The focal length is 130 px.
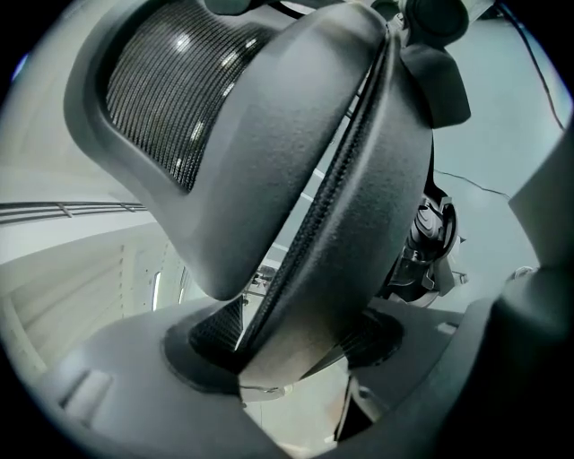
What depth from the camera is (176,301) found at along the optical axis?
4.077 metres
